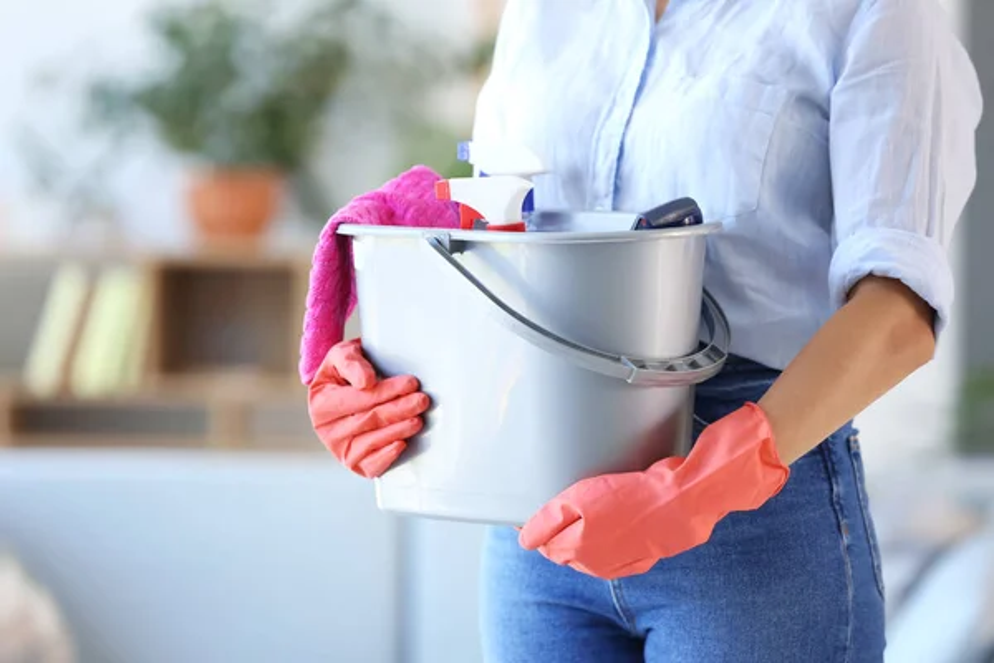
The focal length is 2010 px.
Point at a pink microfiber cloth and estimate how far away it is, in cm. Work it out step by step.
Pixel: (340, 261)
Edge pixels: (300, 378), (426, 166)
Size in the image = √((426 - 300)² + (378 - 166)²) = 247 px
Actual size ≈ 21.4 cm
Depth = focal length × actual size / size in the image = 2010 × 21.4 / 247 = 174.1 cm
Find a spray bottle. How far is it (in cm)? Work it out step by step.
Pixel: (487, 199)
Edge pixels: (436, 193), (522, 204)
Size in the image = √((522 - 436)² + (204 - 193)²) = 87 px
Actual size ≈ 7.1 cm
Depth = focal length × actual size / size in the image = 2010 × 7.1 / 87 = 164.0 cm
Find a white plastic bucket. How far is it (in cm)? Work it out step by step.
Pixel: (534, 357)
Edge pixels: (385, 373), (726, 327)
Size in the image = √((726 - 385)² + (373 - 327)²) = 344 px
Actual size ≈ 27.9 cm
Depth = focal length × actual size / size in the image = 2010 × 27.9 / 344 = 163.0 cm
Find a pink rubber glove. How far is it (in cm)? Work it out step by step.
Pixel: (661, 503)
Edge pixels: (529, 549), (774, 450)
Size in the image = √((774 - 529)² + (549 - 450)²) = 264 px
Actual size ≈ 20.9 cm
Depth = focal length × actual size / size in the image = 2010 × 20.9 / 264 = 159.1 cm
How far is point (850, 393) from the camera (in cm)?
163.8
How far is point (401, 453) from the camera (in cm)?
168.2
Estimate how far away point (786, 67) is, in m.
1.750
